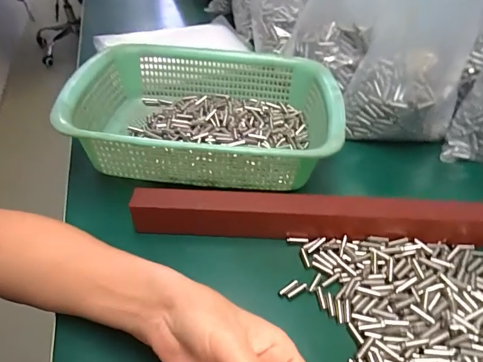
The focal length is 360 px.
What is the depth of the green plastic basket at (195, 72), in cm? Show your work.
Edges: (53, 105), (346, 129)
True size ~ 35.7 cm
Apparent size = sqrt((346 - 53)**2 + (129 - 105)**2) = 294 px
Distance from the camera = focal length * true size / apparent size = 360 * 35.7 / 294 = 43.7 cm
